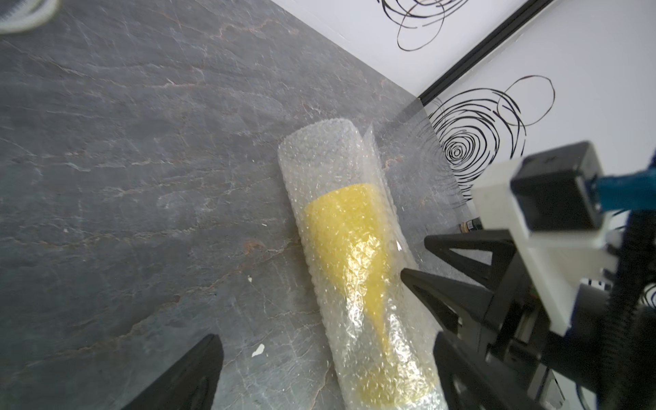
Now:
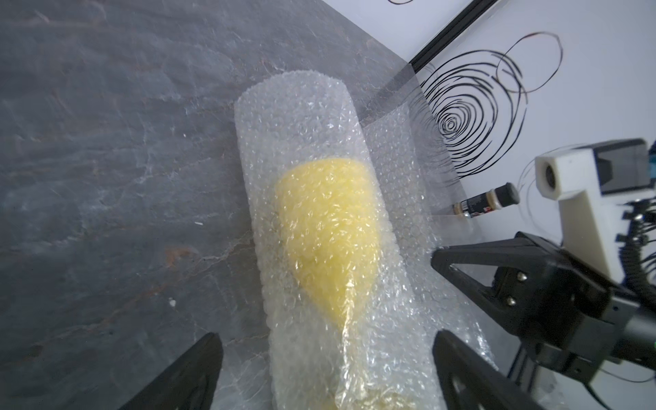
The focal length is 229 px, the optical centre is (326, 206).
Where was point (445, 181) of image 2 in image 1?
[452, 203]
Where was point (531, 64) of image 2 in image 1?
[528, 102]
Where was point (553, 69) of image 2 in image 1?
[548, 106]
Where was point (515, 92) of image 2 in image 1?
[514, 125]
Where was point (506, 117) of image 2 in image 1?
[507, 146]
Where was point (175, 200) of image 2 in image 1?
[249, 206]
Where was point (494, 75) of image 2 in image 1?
[495, 110]
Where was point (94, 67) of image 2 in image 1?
[200, 114]
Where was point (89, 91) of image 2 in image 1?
[198, 130]
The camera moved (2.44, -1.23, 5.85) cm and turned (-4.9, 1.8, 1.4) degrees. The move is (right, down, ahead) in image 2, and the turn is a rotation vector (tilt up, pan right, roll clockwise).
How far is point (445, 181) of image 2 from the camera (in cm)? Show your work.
In image 1: (452, 203)
Lens distortion: small
With the camera's turn undone = (452, 203) rotated by (4.9, -1.8, -1.4) degrees = (443, 181)
Parallax in x = 443 - 445 = -2 px, too small to triangulate
Depth: about 52.4 cm
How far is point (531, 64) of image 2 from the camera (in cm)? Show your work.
In image 1: (528, 102)
Lens distortion: small, but non-square pixels can throw off triangulation
Depth: about 54.2 cm
